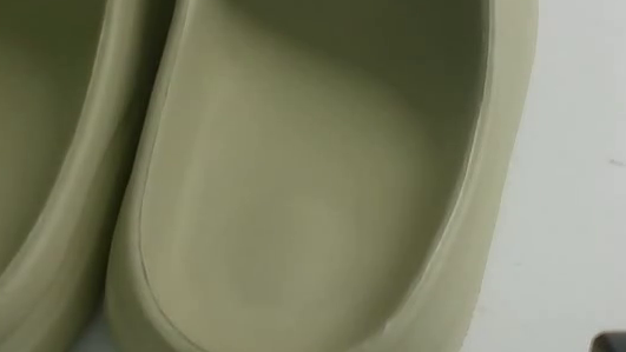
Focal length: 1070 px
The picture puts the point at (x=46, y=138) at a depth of 11 inches.
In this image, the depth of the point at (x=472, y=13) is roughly 11 inches.
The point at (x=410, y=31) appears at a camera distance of 12 inches.
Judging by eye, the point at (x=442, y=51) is 12 inches from the camera.
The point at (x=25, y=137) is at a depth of 11 inches.
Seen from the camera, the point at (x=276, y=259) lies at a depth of 10 inches.
